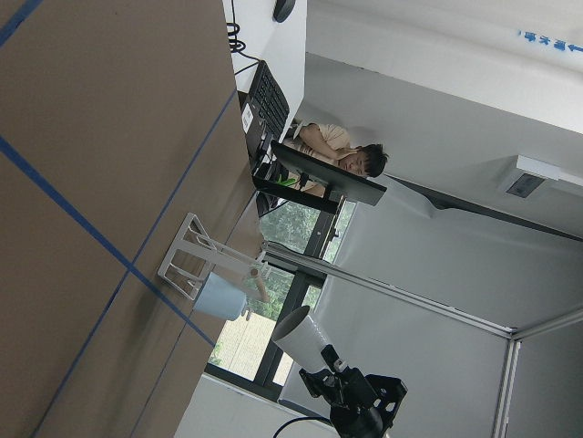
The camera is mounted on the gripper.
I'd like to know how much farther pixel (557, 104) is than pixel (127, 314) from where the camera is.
1.5m.

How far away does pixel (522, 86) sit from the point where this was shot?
2.2m.

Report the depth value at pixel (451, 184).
2.9m.

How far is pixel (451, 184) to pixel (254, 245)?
2.0m.

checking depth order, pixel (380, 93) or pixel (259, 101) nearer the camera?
Pixel (259, 101).

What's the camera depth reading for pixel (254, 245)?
1.4m.

